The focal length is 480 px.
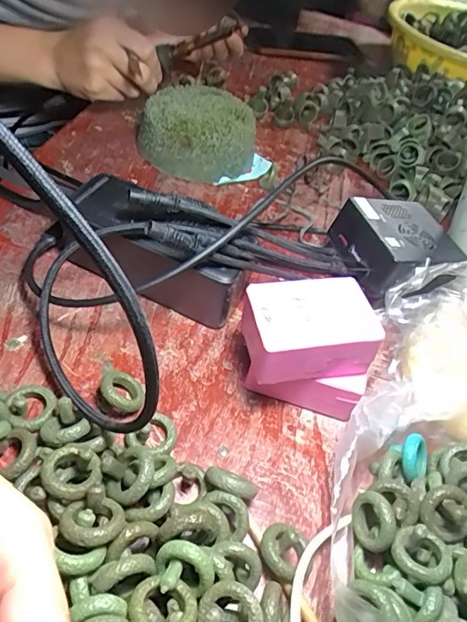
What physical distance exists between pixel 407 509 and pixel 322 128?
1.348 feet

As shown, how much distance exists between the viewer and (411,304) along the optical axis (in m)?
0.345

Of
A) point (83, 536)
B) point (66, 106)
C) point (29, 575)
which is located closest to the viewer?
point (29, 575)

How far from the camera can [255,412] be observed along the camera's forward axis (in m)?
0.294

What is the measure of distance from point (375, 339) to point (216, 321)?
0.111m

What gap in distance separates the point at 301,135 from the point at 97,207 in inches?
11.32

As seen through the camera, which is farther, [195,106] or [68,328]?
[195,106]

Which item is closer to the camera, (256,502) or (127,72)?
(256,502)

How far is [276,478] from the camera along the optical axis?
0.883 ft

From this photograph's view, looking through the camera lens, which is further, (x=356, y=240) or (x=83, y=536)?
(x=356, y=240)

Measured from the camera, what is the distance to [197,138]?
0.413m

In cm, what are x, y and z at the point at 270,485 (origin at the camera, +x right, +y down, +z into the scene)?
(2.0, 9.6, 26.6)

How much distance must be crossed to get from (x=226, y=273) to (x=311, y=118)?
309 millimetres

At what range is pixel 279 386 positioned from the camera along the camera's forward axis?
28.9 centimetres

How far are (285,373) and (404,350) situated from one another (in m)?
0.105

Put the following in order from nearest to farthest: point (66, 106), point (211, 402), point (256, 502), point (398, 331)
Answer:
point (256, 502) → point (211, 402) → point (398, 331) → point (66, 106)

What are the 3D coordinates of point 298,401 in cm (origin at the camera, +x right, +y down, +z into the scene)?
(4.0, 5.5, 29.5)

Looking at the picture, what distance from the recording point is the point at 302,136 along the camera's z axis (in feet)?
1.711

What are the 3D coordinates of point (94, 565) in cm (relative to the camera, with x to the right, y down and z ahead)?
(-5.8, 10.6, 20.1)

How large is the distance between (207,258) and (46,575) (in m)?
0.185

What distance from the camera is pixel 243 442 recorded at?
0.280 metres

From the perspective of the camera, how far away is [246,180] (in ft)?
1.503

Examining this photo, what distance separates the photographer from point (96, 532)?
204 millimetres
